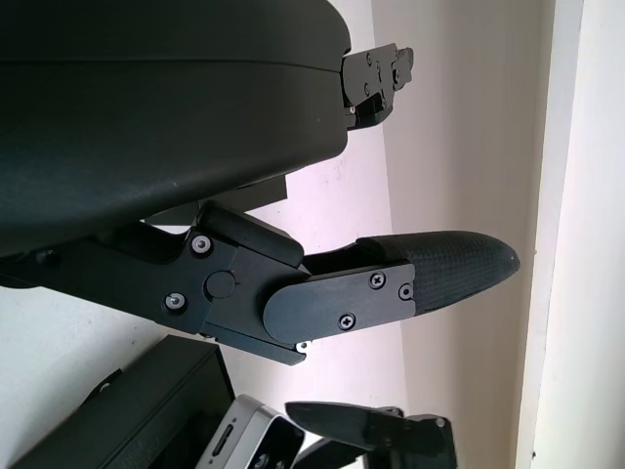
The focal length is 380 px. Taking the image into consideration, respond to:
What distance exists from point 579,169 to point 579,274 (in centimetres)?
10.8

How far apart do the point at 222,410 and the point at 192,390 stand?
0.065 feet

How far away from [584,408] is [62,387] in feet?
1.759

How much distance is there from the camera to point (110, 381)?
13.9cm

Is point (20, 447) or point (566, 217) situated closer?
point (20, 447)

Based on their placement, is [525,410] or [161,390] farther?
[525,410]

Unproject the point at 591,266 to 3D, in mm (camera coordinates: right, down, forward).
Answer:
(273, 34, 371)

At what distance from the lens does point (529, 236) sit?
356 millimetres

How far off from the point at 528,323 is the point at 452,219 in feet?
0.424

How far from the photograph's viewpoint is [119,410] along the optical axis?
0.125 meters

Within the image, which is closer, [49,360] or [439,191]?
[49,360]

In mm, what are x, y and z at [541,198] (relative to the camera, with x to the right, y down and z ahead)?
(204, -29, 338)

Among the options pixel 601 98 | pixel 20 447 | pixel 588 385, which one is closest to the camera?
pixel 20 447

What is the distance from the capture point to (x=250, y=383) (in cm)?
21.2

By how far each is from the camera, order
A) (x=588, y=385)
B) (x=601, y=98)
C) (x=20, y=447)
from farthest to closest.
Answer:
1. (x=588, y=385)
2. (x=601, y=98)
3. (x=20, y=447)

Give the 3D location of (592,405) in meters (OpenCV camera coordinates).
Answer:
(0.327, 0.204, 0.443)

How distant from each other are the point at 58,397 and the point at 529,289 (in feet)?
1.260

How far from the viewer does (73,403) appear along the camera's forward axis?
12.9 centimetres

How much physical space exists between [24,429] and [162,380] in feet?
0.133

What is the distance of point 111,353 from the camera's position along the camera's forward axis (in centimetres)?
14.0

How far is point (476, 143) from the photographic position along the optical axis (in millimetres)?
359

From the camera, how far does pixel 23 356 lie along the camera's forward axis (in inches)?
4.57

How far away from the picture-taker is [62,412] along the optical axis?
126mm
